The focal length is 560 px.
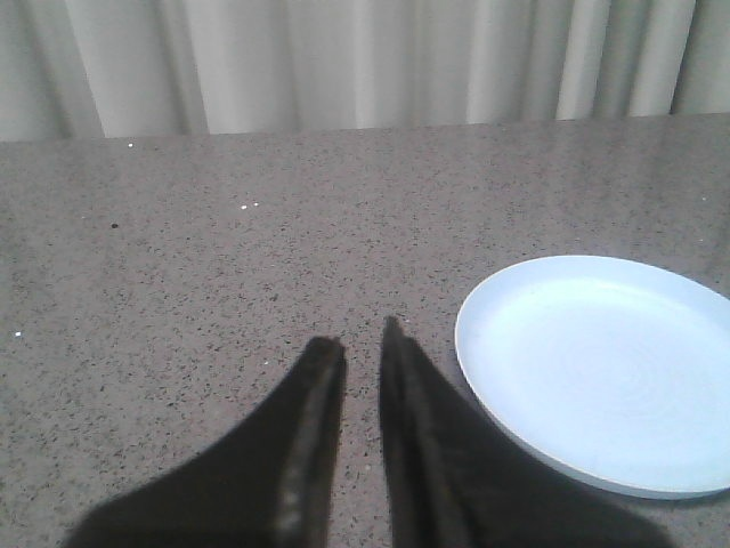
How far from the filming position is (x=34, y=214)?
529 mm

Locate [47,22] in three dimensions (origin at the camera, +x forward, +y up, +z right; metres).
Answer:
(0.627, 0.252, -0.354)

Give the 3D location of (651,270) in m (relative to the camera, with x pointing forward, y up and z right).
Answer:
(0.386, -0.015, 0.196)

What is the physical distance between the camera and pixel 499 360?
347mm

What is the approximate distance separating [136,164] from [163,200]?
0.099 m

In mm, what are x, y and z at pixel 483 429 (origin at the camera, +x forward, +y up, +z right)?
(82, -27, 17)

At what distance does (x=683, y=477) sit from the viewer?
0.272 m

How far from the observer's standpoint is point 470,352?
0.341 meters

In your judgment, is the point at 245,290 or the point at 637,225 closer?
the point at 245,290

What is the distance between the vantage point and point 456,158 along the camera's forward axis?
589 mm

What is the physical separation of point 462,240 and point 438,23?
29.3 centimetres

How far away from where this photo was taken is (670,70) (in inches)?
25.13

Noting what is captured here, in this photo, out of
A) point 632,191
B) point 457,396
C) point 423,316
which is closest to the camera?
point 457,396

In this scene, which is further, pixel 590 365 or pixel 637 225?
pixel 637 225

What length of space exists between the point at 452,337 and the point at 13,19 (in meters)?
0.599

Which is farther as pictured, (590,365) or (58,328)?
(58,328)

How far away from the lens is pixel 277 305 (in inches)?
15.75

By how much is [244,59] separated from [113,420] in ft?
1.450

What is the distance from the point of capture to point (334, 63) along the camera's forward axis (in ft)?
2.112

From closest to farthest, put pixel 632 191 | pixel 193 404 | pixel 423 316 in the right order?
pixel 193 404
pixel 423 316
pixel 632 191

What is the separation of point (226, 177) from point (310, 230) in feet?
0.475

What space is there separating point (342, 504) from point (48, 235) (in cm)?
37.3

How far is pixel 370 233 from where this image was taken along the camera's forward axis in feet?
1.554
